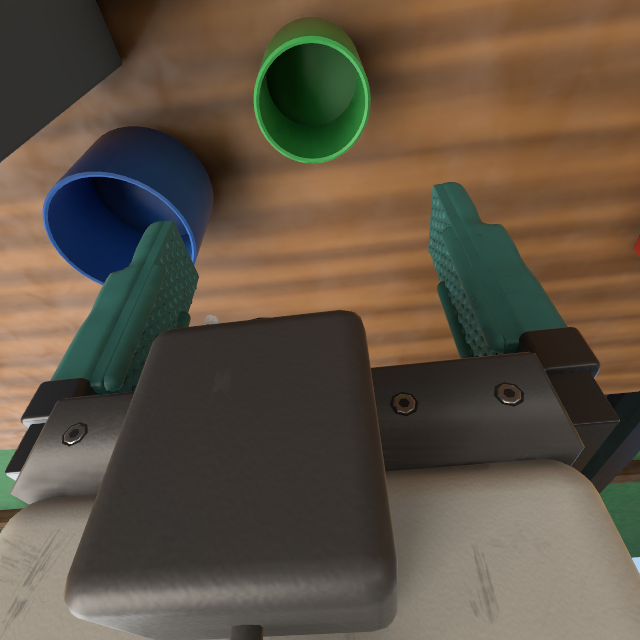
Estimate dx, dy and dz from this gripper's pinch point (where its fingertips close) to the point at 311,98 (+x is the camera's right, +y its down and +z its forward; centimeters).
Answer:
(0.0, -10.9, 10.1)

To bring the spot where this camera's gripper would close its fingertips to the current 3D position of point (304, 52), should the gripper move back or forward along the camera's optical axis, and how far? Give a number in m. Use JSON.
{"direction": "forward", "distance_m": 0.083}

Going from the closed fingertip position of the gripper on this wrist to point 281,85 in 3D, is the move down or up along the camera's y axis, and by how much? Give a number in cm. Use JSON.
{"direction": "up", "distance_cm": 11.4}

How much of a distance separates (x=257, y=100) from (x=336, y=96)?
0.228 feet

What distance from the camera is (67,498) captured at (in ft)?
0.220

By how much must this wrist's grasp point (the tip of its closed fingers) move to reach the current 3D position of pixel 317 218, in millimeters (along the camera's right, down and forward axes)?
(4, -49, 166)

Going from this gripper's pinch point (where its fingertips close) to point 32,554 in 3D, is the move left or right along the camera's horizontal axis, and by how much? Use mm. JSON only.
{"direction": "left", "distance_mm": 37}

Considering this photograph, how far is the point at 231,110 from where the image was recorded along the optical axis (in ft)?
0.860

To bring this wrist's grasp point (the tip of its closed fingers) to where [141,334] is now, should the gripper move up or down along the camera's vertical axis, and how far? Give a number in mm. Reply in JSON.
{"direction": "down", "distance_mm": 37}

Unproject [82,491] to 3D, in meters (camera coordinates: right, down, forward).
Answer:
(-0.040, 0.029, 0.067)

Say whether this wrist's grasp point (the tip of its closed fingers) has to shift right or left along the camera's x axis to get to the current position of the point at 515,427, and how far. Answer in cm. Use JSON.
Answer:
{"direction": "right", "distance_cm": 3.7}

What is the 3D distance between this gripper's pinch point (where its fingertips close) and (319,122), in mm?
149

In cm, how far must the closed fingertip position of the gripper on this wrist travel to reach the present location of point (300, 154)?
10.2

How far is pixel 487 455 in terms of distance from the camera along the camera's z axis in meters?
0.061

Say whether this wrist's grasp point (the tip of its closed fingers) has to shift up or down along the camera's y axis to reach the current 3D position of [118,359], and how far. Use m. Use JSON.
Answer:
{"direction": "down", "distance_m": 0.043}

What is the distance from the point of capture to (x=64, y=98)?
0.603ft

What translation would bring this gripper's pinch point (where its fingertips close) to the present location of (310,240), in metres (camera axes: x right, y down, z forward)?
(-0.003, -0.034, 0.181)

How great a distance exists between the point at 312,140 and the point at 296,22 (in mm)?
60

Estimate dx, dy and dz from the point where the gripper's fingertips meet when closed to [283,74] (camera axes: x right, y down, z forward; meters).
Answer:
(-0.017, -0.118, 0.091)

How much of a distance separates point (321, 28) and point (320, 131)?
61 mm
